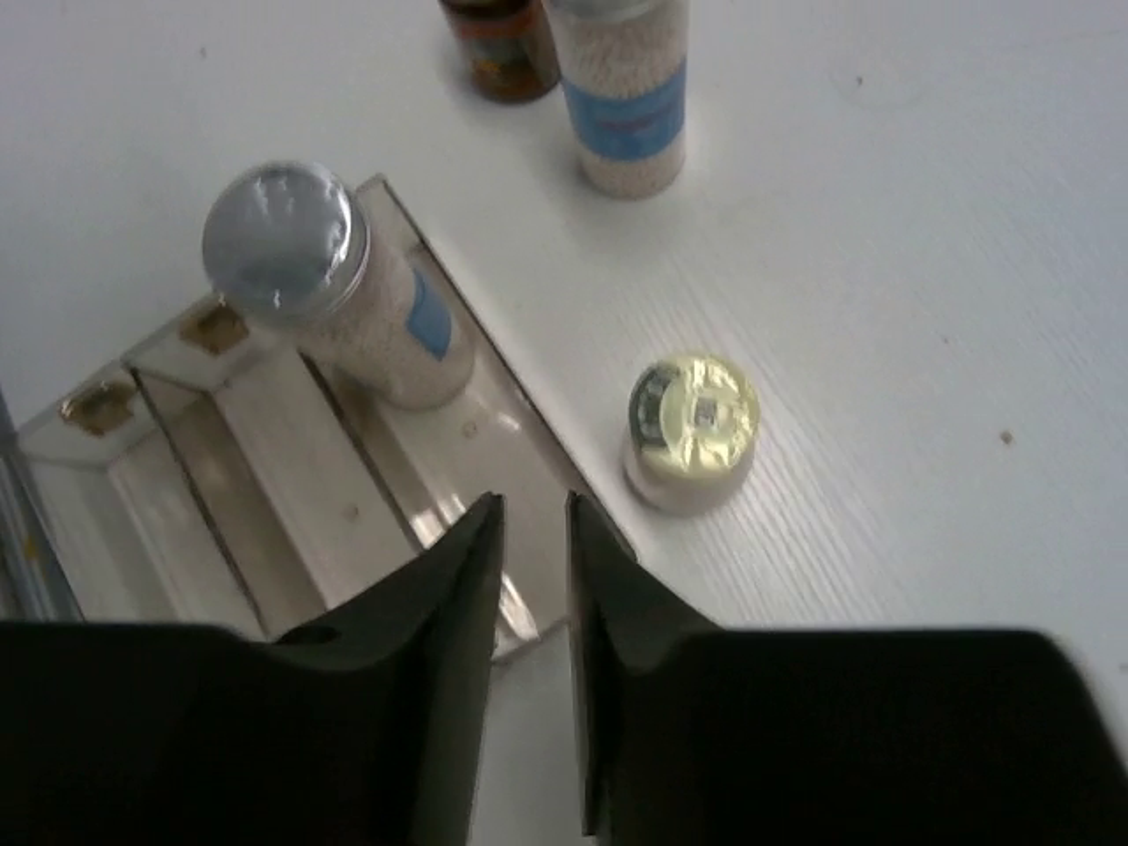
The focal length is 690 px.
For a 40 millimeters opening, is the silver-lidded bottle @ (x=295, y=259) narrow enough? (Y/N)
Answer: N
